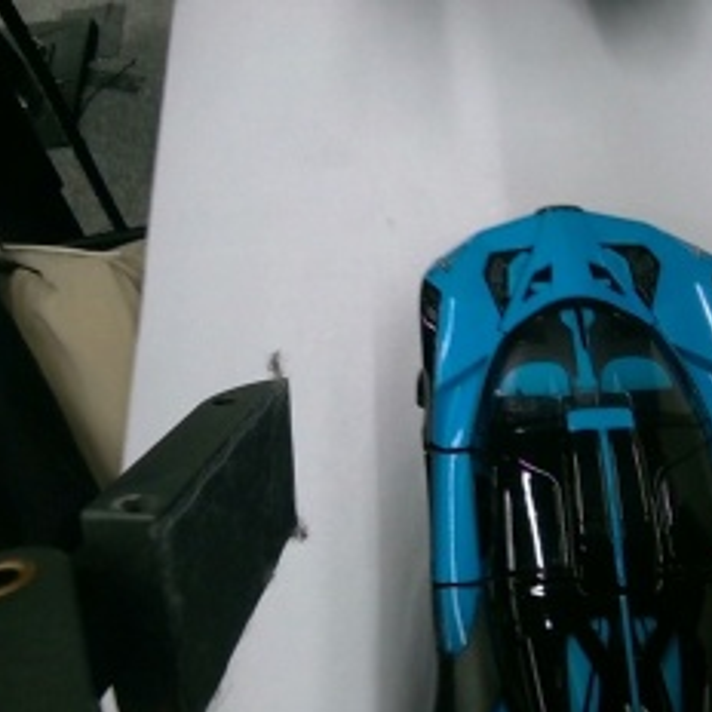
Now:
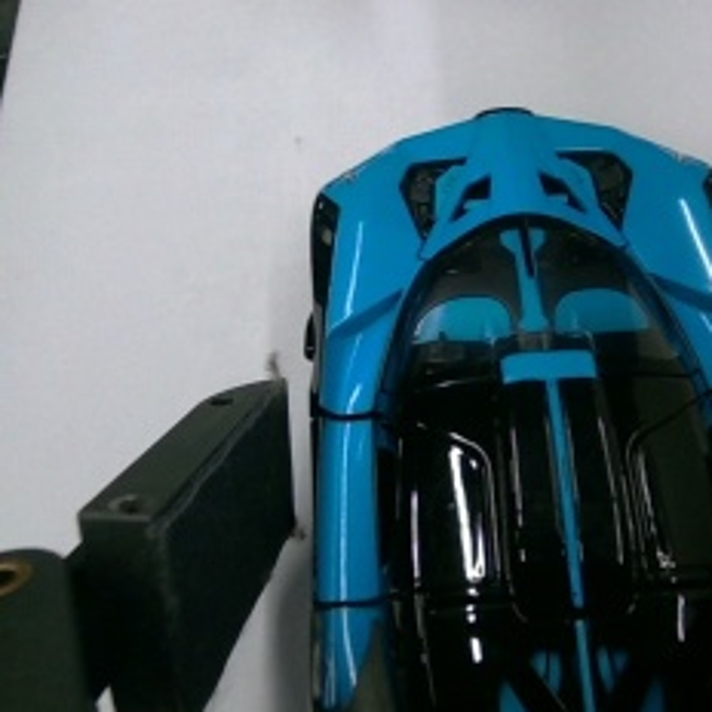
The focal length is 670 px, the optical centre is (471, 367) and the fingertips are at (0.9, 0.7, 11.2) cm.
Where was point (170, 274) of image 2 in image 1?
[294, 330]
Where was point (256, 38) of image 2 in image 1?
[353, 134]
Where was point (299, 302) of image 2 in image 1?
[397, 355]
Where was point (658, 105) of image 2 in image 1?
[680, 196]
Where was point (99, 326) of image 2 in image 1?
[241, 371]
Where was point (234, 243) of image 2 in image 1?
[343, 306]
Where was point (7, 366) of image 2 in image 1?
[173, 401]
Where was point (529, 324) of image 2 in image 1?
[583, 383]
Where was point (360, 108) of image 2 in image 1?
[439, 195]
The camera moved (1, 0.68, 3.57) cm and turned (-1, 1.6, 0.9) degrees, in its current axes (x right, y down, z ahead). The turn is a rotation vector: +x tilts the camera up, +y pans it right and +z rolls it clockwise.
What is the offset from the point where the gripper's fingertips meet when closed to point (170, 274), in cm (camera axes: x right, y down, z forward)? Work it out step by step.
In image 1: (294, 330)
Lens distortion: small
Without the rotation = (294, 330) rotated by (1, -1.6, -0.9) degrees = (273, 321)
Shift in x = 273 - 170 = 103 px
Pixels from centre = 273 - 471 = -198 px
Depth = (focal length × move right - pixels from centre × move ahead) / shift = (670 × 1 - (-198) × 3.57) / 103 = (670 - (-706.86)) / 103 = 1376.86 / 103 = 13.4 cm
Right of the camera = (x - centre x) × depth / focal length = (170 - 471) × 13.4 / 670 = -6.0 cm
Down from the camera = (y - centre y) × depth / focal length = (274 - 367) × 13.4 / 670 = -1.9 cm
From the fingertips = (right, down, depth) - fingertips = (-6.0, -1.9, 13.4) - (0.9, 0.7, 11.2) = (-6.9, -2.6, 2.2) cm
Is that point where the fingertips would close? no
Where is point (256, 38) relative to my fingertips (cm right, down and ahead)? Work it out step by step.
In image 1: (353, 134)
Lens distortion: small
Without the rotation = (353, 134) rotated by (1, -1.6, -0.9) degrees = (329, 122)
Shift in y = 122 - 38 = 84 px
Pixels from centre = 122 - 367 = -245 px
Depth = (focal length × move down - pixels from centre × move ahead) / shift = (670 × 0.68 - (-245) × 3.57) / 84 = (455.6 - (-874.65)) / 84 = 1330.25 / 84 = 15.8 cm
Right of the camera = (x - centre x) × depth / focal length = (256 - 471) × 15.8 / 670 = -5.1 cm
Down from the camera = (y - centre y) × depth / focal length = (38 - 367) × 15.8 / 670 = -7.8 cm
From the fingertips = (right, down, depth) - fingertips = (-5.1, -7.8, 15.8) - (0.9, 0.7, 11.2) = (-6.0, -8.5, 4.6) cm
Is that point where the fingertips would close? no
